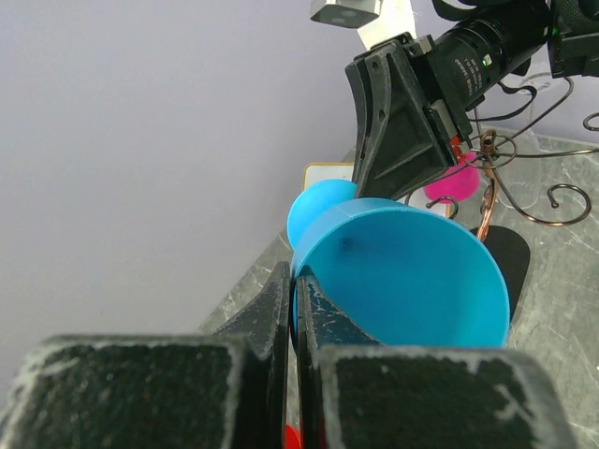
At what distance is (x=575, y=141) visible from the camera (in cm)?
75.6

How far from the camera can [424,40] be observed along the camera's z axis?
9.06 inches

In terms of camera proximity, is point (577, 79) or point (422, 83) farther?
point (577, 79)

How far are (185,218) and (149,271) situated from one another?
0.12m

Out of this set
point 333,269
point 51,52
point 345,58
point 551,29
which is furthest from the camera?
point 345,58

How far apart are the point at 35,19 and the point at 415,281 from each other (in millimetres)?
532

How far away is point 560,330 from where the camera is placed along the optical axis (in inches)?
21.71

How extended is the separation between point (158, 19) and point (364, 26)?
395 millimetres

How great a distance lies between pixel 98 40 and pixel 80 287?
37.4 cm

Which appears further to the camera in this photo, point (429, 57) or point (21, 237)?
point (21, 237)

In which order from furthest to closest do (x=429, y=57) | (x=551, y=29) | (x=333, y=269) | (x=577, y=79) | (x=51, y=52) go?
1. (x=577, y=79)
2. (x=51, y=52)
3. (x=551, y=29)
4. (x=429, y=57)
5. (x=333, y=269)

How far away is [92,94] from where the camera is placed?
50.6cm

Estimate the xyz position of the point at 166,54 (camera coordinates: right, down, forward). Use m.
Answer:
(-0.203, -0.264, 0.558)

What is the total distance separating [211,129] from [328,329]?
24.82 inches

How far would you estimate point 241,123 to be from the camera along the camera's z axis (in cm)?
70.0

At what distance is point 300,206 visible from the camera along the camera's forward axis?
11.49 inches

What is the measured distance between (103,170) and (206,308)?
37.9cm

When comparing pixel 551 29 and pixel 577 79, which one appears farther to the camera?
pixel 577 79

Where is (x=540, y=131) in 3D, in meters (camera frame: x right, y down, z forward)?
(0.542, -0.214, 0.812)

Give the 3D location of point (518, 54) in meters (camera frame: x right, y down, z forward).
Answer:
(0.163, -0.128, 0.270)

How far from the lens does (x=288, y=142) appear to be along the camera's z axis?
80.4cm

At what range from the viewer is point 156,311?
713 millimetres

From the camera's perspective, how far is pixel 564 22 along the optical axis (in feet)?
0.80
